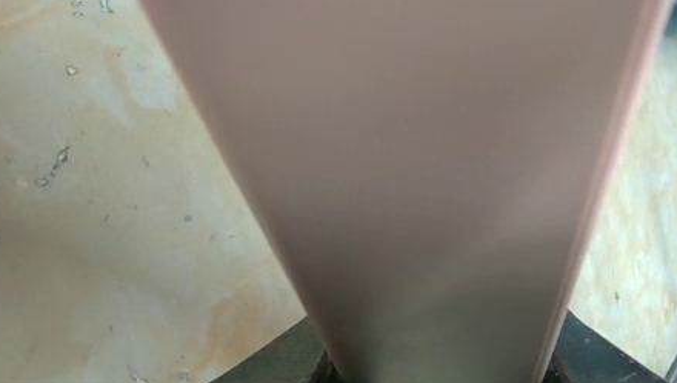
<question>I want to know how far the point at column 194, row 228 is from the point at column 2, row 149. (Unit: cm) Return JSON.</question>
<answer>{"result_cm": 4.7}</answer>
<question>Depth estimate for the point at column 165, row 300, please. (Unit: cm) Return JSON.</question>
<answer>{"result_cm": 16.9}</answer>
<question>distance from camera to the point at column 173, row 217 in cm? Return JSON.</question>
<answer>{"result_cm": 17.3}</answer>
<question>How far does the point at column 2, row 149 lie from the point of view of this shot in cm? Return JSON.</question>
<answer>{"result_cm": 14.6}</answer>
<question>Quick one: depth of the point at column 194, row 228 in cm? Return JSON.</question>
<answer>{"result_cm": 17.7}</answer>
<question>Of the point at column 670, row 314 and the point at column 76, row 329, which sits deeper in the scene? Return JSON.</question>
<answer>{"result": "point at column 670, row 314"}</answer>
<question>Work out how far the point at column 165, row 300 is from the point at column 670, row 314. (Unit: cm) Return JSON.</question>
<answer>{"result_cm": 42.1}</answer>
